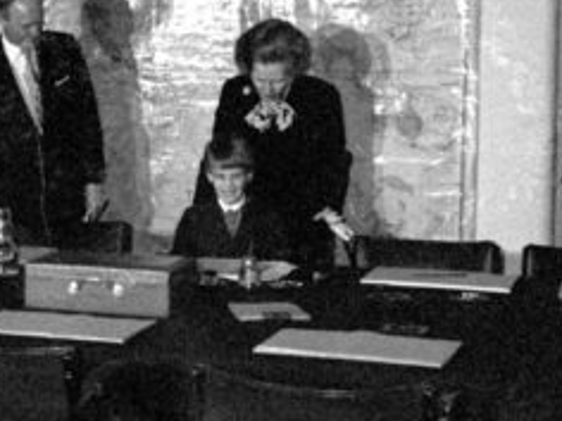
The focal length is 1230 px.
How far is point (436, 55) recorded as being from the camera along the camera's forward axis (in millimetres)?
4902

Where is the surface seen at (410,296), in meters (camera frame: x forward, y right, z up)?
(2.94, 0.31, -0.20)

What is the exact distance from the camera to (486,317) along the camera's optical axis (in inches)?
107

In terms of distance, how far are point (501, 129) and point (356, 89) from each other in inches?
24.1

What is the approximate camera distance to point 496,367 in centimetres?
230

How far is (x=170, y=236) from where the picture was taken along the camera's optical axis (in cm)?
540

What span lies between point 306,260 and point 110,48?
2153mm

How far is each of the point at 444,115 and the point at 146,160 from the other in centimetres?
135

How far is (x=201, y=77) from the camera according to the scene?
5286 millimetres

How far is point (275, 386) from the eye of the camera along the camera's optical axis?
6.40 feet

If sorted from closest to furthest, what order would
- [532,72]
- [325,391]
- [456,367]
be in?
1. [325,391]
2. [456,367]
3. [532,72]

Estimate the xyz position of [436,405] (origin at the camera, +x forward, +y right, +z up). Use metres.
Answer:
(2.14, 0.26, -0.33)

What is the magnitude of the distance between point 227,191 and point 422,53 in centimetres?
174

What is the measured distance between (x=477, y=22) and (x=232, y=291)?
2265mm

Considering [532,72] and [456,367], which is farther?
[532,72]

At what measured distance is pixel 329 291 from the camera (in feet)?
9.76

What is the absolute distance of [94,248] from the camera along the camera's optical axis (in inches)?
151

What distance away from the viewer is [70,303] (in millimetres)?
2760

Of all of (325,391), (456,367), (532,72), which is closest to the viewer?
(325,391)

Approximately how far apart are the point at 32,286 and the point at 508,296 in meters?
1.11

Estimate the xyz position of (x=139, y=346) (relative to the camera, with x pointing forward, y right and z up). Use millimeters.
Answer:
(2441, -278, -264)

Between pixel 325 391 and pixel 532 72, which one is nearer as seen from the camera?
pixel 325 391
